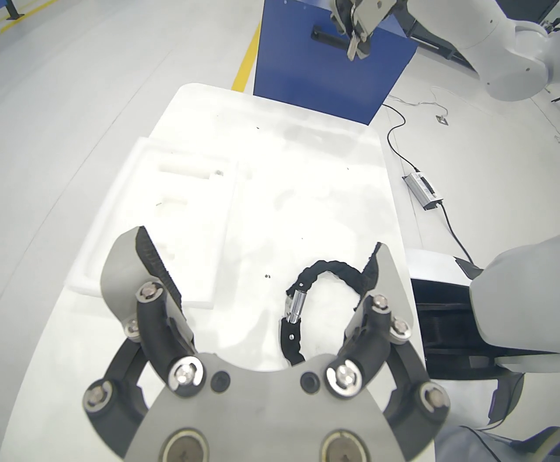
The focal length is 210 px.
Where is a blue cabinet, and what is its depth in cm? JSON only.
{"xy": [333, 78], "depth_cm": 59.1}
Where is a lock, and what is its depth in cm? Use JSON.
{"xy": [298, 306], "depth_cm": 31.3}
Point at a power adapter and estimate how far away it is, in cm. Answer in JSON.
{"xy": [422, 190], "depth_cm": 139.0}
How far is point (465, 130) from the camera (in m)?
2.068
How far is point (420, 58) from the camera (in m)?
2.811
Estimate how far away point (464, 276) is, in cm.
74.8
